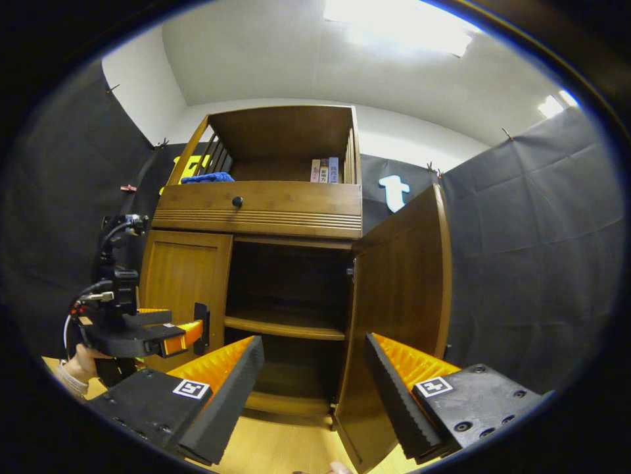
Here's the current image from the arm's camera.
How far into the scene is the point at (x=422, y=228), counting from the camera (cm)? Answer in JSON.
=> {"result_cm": 18.3}
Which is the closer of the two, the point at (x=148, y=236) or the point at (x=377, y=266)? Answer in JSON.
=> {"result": "point at (x=377, y=266)"}
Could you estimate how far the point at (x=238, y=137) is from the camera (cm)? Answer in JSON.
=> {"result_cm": 85.0}
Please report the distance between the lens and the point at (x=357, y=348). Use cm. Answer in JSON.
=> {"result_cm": 32.1}
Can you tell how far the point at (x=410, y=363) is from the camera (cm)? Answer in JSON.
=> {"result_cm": 8.9}
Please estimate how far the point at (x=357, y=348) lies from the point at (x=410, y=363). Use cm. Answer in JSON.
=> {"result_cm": 27.3}
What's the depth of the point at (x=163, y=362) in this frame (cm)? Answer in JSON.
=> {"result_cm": 36.8}
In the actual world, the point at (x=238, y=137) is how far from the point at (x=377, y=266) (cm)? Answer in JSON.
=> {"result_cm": 92.4}
